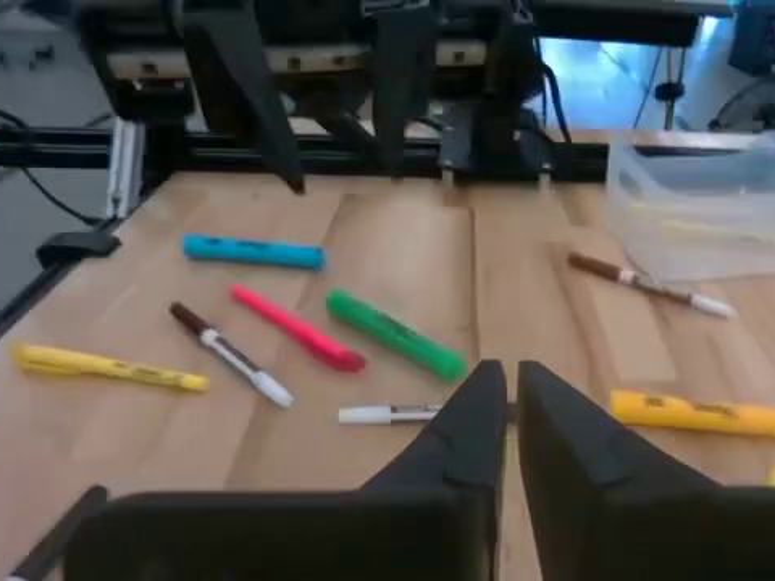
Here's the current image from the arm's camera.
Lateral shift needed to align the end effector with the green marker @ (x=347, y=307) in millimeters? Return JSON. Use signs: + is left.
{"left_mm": 94}
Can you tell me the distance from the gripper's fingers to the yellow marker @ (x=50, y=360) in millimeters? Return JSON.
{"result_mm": 352}
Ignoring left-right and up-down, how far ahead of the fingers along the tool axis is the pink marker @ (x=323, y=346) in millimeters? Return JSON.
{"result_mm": 218}
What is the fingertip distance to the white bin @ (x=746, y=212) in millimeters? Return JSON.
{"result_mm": 384}
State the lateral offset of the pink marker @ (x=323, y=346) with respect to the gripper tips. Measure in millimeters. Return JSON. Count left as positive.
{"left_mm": 104}
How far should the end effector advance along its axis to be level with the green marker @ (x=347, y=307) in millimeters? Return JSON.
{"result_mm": 253}
